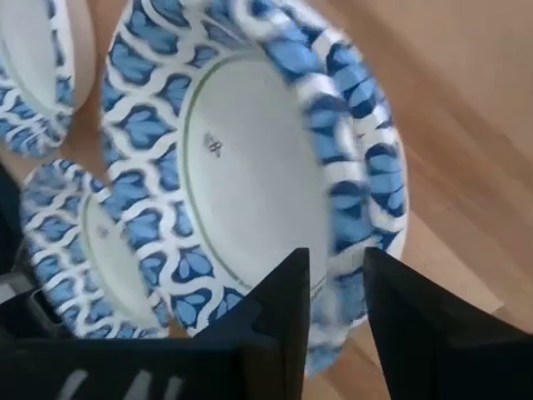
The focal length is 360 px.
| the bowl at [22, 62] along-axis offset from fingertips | 22.9 cm |
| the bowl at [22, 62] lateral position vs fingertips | Left: 25.3 cm |
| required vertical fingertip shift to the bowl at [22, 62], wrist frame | Up: 5.8 cm |
